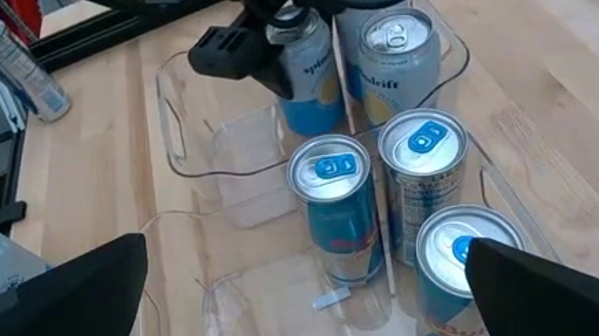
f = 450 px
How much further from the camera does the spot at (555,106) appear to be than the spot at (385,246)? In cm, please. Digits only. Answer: 6.4
